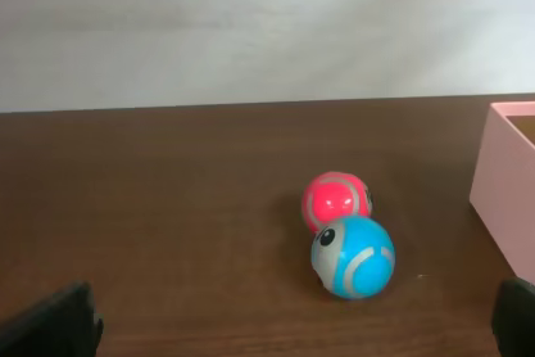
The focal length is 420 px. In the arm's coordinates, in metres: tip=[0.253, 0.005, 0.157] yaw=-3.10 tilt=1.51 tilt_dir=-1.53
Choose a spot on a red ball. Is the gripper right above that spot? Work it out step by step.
Red ball: at (338, 198)
Going straight down, the gripper lands: below the image
Gap right in the image ≈ 0.027 m
Gap up in the image ≈ 0.202 m
Image right, in the arm's axes = (cos(yaw), sin(yaw)) = (cos(-3.10), sin(-3.10)) = (-0.999, -0.042)
Image up, in the arm's axes = (-sin(yaw), cos(yaw)) = (0.042, -0.999)
Move = gap right × image right + gap up × image up = 0.027 × (-0.999, -0.042) + 0.202 × (0.042, -0.999) = (-0.018, -0.203) m
Goal = tip + move = (0.253, 0.005) + (-0.018, -0.203) = (0.235, -0.198) m
Distance to move = √((-0.018)² + (-0.203)²) = 0.204 m
Lined up (within 0.02 m)? 0.204 ≥ 0.02, so no
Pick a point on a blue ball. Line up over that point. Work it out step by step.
Blue ball: at (352, 251)
Going straight down, the gripper lands: below the image
Gap right in the image ≈ 0.032 m
Gap up in the image ≈ 0.142 m
Image right, in the arm's axes = (cos(yaw), sin(yaw)) = (cos(-3.10), sin(-3.10)) = (-0.999, -0.042)
Image up, in the arm's axes = (-sin(yaw), cos(yaw)) = (0.042, -0.999)
Move = gap right × image right + gap up × image up = 0.032 × (-0.999, -0.042) + 0.142 × (0.042, -0.999) = (-0.026, -0.143) m
Goal = tip + move = (0.253, 0.005) + (-0.026, -0.143) = (0.227, -0.138) m
Distance to move = √((-0.026)² + (-0.143)²) = 0.145 m
Lined up to begin with (within 0.02 m)? 0.145 ≥ 0.02, so no
